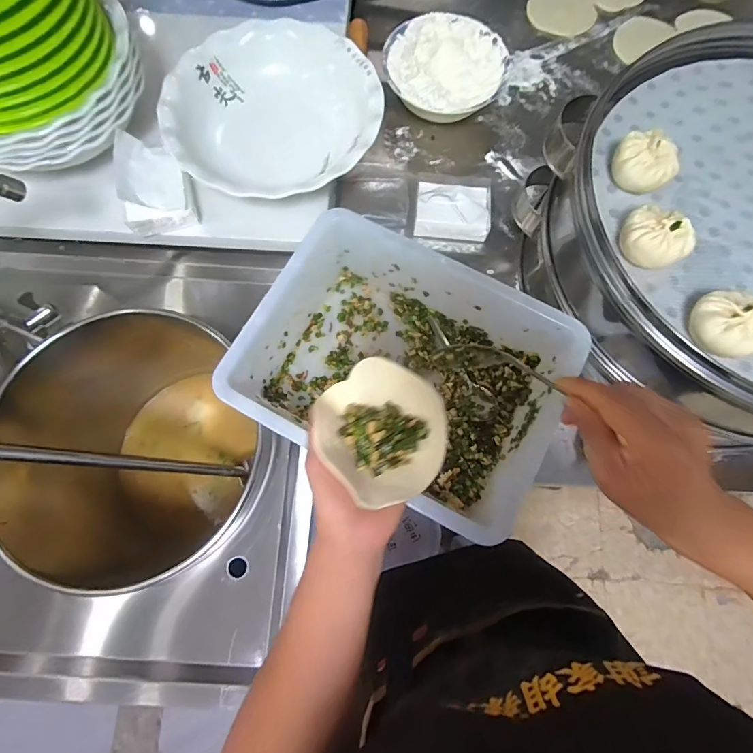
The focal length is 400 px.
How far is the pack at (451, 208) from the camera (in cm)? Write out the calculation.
Edges: (415, 212), (490, 212)
True size: about 11.4 cm
Apparent size = 490 - 415 = 75 px
Depth = focal length * true size / apparent size = 400 * 11.4 / 75 = 60.8 cm
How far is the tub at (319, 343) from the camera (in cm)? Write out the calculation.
Edges: (260, 303), (548, 449)
True size: about 40.7 cm
Apparent size = sqrt((548 - 260)^2 + (449 - 303)^2) = 323 px
Depth = focal length * true size / apparent size = 400 * 40.7 / 323 = 50.4 cm
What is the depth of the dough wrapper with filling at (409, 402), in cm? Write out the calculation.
Edges: (334, 383), (423, 492)
True size: about 12.2 cm
Apparent size = sqrt((423 - 334)^2 + (492 - 383)^2) = 141 px
Depth = focal length * true size / apparent size = 400 * 12.2 / 141 = 34.6 cm
